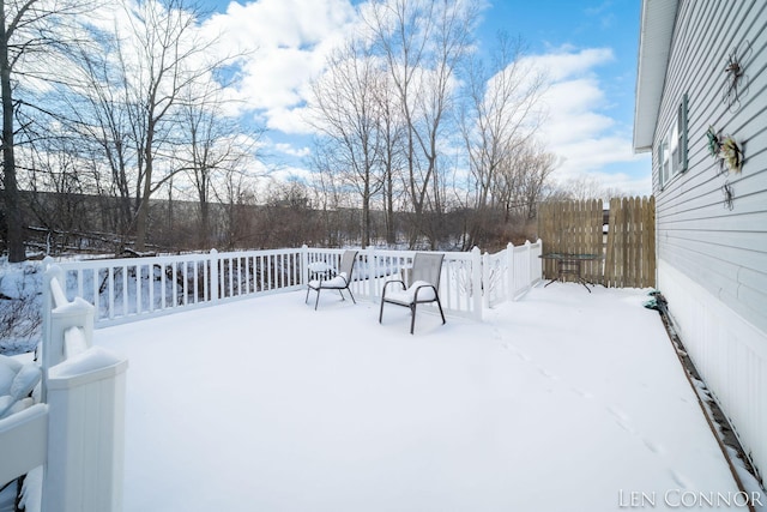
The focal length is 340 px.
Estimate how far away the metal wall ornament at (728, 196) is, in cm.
244.5
